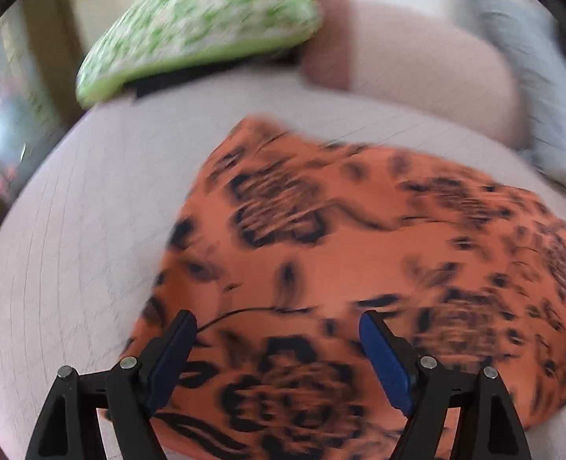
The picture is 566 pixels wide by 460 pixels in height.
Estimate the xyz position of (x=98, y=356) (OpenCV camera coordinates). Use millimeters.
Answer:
(-134, 89, 120)

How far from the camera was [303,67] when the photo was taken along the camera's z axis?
398mm

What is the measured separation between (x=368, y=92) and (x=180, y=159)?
1.128 feet

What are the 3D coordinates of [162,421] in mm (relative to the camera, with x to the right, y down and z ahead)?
(-68, 107, 92)

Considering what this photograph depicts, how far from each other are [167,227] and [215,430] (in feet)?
0.518

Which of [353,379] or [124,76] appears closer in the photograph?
[353,379]

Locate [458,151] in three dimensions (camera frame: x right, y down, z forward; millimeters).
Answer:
(250, -117, 267)

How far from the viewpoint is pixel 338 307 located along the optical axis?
0.450ft

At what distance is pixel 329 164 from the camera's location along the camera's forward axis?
0.682 ft

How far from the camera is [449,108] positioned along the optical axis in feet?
1.260

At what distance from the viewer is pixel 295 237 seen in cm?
16.6

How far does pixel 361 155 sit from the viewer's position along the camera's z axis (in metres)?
0.217

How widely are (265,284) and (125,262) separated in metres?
0.120

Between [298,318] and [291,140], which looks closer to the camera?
[298,318]

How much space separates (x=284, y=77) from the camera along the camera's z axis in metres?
0.382

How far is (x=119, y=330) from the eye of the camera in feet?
0.439

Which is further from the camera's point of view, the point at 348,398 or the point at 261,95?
the point at 261,95

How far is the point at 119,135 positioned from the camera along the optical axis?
30.2cm

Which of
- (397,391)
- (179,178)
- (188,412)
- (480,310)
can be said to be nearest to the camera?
(397,391)

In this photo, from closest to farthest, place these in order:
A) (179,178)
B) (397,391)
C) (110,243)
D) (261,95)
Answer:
1. (397,391)
2. (110,243)
3. (179,178)
4. (261,95)

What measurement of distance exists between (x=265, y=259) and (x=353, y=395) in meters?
0.102

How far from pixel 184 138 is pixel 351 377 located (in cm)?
29.7

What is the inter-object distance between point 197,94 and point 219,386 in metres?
0.418
